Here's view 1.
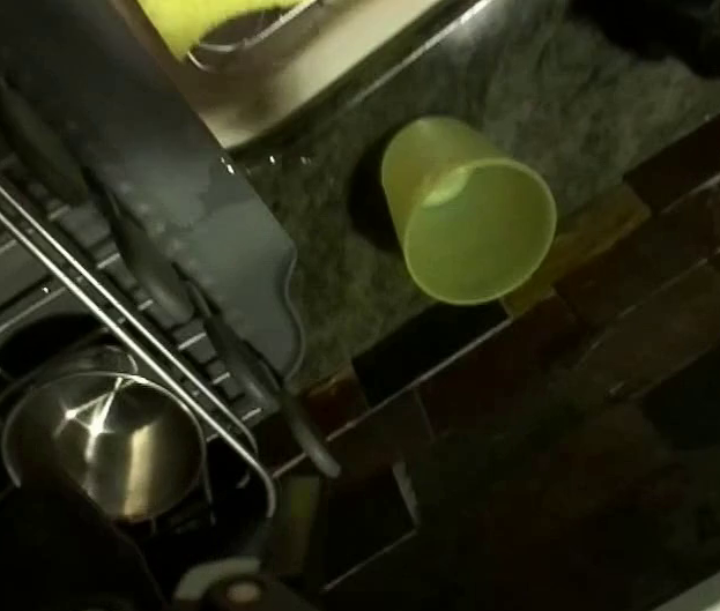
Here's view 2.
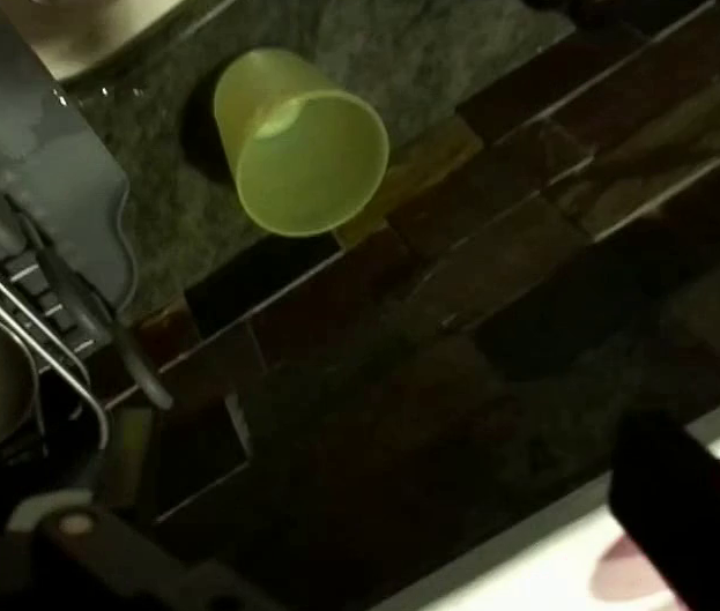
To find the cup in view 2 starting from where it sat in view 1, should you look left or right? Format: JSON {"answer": "left"}
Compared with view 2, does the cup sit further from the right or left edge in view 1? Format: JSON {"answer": "left"}
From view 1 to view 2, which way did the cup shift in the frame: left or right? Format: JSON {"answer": "left"}
